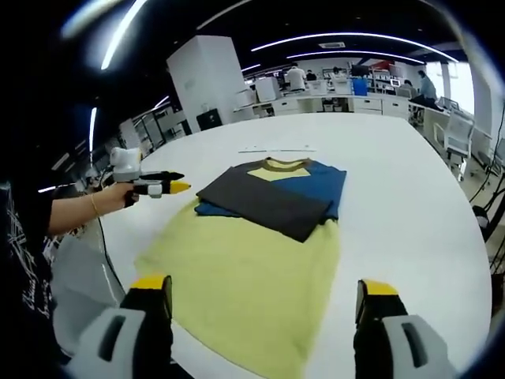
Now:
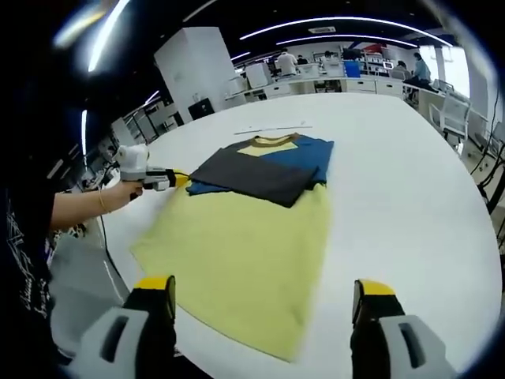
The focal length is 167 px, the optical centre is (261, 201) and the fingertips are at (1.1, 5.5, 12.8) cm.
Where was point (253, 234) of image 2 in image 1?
[261, 264]
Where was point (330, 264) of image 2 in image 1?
[333, 299]
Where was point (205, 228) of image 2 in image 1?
[211, 252]
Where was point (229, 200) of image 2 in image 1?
[238, 227]
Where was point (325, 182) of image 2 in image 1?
[337, 218]
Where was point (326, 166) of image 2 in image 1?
[339, 200]
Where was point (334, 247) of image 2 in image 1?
[339, 283]
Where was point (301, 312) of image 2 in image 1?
[304, 346]
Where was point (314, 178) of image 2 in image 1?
[327, 212]
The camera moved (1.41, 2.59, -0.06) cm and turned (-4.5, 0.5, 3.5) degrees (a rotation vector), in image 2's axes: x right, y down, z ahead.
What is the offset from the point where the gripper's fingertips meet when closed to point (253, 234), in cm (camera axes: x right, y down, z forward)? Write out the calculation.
In image 1: (261, 264)
Lens distortion: too large to triangulate
Depth ≈ 22.4 cm
Right of the camera = (x - centre x) × depth / focal length = (253 - 261) × 22.4 / 167 = -1.1 cm
Down from the camera = (y - centre y) × depth / focal length = (234 - 201) × 22.4 / 167 = 4.4 cm
Offset = (right, down, depth) - fingertips = (-1.1, 4.4, 22.4) - (1.1, 5.5, 12.8) = (-2.2, -1.1, 9.6) cm
Between the fingers? no
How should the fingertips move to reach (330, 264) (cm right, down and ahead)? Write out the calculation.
In image 1: (333, 299)
Lens distortion: too large to triangulate
Depth ≈ 16.2 cm
Right of the camera ≈ 7.6 cm
Down from the camera ≈ 6.9 cm
Offset = (right, down, depth) - fingertips = (7.6, 6.9, 16.2) - (1.1, 5.5, 12.8) = (6.5, 1.4, 3.4) cm
Between the fingers? no
